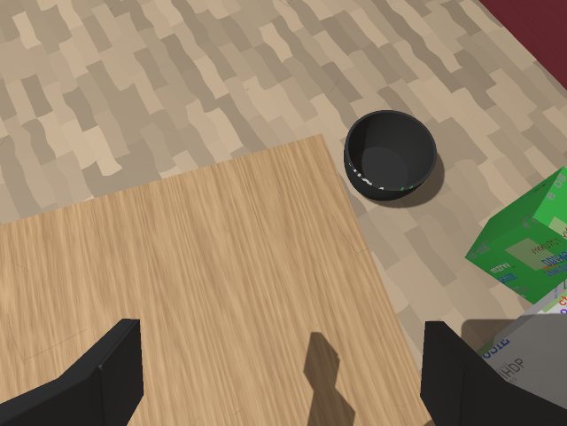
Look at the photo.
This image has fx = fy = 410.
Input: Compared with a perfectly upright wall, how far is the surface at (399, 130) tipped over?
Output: 10 degrees
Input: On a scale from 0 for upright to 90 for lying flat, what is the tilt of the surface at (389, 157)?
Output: 90 degrees
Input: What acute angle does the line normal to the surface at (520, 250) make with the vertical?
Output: 90 degrees
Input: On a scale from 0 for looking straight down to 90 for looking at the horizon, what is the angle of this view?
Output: 20 degrees
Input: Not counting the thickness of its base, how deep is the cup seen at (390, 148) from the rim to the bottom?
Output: 0.032 m
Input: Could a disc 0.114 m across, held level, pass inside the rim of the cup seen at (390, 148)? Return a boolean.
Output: false
